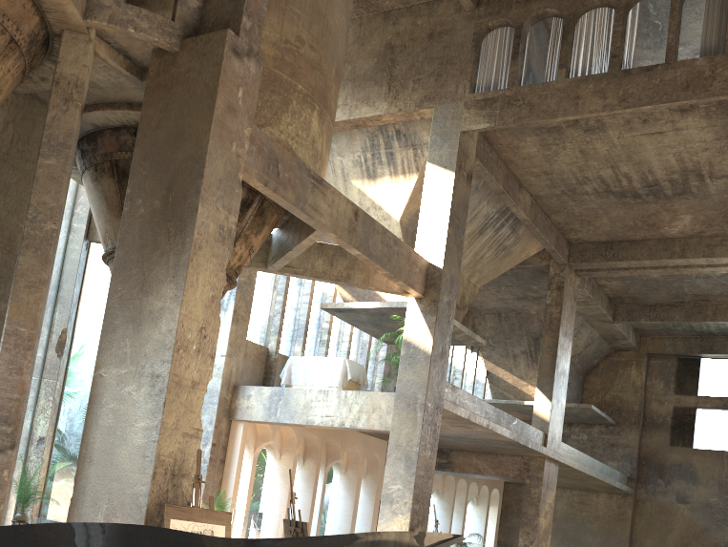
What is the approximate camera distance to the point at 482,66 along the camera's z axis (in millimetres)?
16391

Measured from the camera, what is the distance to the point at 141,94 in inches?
426

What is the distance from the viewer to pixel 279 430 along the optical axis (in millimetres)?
18408

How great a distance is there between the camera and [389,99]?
16822 mm

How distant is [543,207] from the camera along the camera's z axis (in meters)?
20.0

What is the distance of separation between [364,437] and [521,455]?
3965mm

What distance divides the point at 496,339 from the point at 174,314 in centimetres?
2026

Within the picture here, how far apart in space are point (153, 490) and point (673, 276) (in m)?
18.7

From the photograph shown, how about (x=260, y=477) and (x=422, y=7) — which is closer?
(x=422, y=7)

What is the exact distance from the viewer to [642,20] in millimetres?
20306

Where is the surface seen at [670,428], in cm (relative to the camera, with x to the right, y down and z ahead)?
(1036, 521, 2823)

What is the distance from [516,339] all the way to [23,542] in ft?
85.5

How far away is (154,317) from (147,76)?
9.34 ft

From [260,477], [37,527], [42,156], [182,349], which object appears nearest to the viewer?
[37,527]

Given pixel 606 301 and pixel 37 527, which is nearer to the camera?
pixel 37 527

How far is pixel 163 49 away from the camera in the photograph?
9.67m

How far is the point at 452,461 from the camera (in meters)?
21.5

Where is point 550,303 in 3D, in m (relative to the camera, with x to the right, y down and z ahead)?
(4.73, 0.78, 21.66)

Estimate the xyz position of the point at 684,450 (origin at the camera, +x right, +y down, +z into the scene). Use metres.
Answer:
(10.70, 5.87, 27.75)

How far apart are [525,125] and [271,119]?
5.47 m

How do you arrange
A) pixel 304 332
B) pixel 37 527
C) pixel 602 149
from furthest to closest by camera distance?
pixel 304 332 > pixel 602 149 > pixel 37 527

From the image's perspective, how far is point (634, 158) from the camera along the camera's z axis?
1716cm

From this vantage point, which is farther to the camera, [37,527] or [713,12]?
[713,12]
